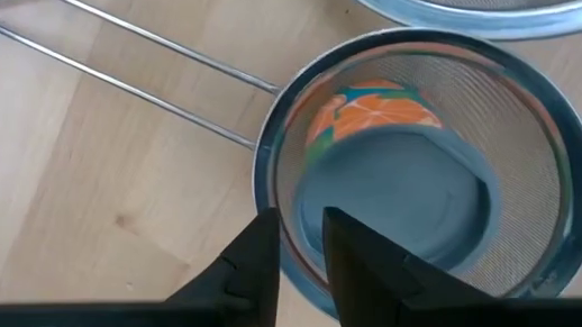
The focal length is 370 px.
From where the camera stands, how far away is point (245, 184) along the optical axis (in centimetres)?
17.8

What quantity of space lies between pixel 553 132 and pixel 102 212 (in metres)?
0.193

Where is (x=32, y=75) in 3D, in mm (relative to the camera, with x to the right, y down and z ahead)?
(-127, -43, 168)

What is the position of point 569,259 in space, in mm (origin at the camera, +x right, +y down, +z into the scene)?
(89, 31, 122)

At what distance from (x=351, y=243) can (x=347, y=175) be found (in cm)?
3.9

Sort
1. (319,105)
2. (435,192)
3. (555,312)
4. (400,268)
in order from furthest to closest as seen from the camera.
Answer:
(319,105)
(435,192)
(400,268)
(555,312)

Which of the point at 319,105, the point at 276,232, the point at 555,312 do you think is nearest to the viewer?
the point at 555,312

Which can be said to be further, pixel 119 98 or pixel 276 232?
pixel 119 98

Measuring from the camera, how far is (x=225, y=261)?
0.232 feet

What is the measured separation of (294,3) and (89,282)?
0.580 ft

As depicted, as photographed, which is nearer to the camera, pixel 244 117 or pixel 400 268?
pixel 400 268

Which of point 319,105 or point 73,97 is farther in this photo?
point 73,97

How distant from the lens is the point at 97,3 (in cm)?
16.3

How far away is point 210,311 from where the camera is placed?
1.30 inches

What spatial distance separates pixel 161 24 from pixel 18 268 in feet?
0.498

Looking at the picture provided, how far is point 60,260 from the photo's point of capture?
0.607 ft

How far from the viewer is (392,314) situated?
0.064 metres

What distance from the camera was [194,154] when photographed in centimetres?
17.5

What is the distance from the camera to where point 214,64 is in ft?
0.541

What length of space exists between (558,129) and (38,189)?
22.4cm

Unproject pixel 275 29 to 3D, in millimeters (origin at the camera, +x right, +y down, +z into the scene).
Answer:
(-7, -61, 166)

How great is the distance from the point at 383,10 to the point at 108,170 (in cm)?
14.5

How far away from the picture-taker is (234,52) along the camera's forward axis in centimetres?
16.7
